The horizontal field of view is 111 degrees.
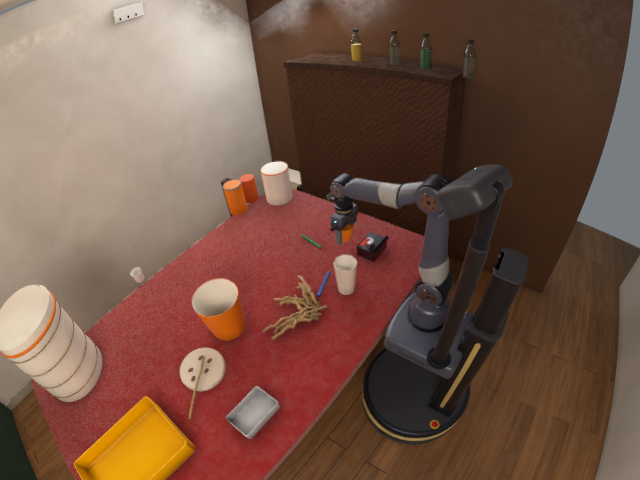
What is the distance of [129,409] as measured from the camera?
3.473 ft

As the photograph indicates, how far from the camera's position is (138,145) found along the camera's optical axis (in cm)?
210.0

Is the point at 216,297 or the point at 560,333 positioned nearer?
the point at 216,297

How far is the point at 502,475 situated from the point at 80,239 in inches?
120.81

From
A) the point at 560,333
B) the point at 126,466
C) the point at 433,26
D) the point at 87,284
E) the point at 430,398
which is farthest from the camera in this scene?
the point at 87,284

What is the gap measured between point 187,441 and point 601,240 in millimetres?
3735

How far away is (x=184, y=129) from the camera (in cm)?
237.2

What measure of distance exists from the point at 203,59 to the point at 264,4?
678 mm

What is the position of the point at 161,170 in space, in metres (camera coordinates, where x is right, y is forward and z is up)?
(-1.234, 2.342, 0.541)

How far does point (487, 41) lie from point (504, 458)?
234.8 centimetres

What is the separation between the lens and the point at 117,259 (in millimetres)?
2262

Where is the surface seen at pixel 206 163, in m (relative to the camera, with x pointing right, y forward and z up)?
(-0.972, 2.678, 0.655)

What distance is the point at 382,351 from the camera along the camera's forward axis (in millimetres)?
1748

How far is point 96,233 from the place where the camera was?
6.712 ft

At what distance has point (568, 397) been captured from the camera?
1530 millimetres

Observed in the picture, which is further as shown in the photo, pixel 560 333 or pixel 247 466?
pixel 560 333

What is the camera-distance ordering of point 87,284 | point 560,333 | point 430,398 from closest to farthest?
1. point 430,398
2. point 560,333
3. point 87,284

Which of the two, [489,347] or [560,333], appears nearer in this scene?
[489,347]

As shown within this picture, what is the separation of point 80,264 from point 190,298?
1248mm

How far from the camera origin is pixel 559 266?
235.8cm

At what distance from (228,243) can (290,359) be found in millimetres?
815

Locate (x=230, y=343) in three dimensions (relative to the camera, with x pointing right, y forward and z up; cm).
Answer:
(-37.1, 129.7, -42.9)

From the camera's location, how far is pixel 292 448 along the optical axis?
0.978m
